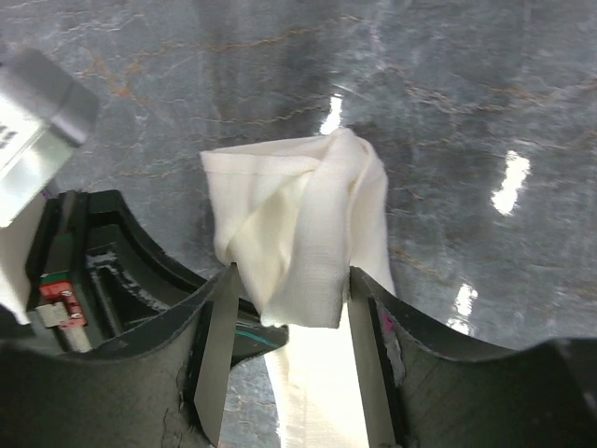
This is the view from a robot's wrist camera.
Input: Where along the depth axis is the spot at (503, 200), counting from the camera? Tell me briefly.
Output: It's 151 mm away.
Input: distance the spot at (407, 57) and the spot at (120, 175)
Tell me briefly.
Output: Close to 189 mm.
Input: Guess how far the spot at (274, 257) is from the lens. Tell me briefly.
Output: It's roughly 188 mm from the lens.
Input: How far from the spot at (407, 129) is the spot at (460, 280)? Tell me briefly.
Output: My estimate is 74 mm.
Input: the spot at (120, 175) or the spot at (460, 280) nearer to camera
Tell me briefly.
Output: The spot at (460, 280) sits closer.
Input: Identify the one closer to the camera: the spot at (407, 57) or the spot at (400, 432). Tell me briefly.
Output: The spot at (400, 432) is closer to the camera.
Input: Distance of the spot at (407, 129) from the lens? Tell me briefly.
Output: The spot at (407, 129) sits about 158 mm away.
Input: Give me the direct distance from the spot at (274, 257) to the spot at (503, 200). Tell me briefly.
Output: Approximately 108 mm.
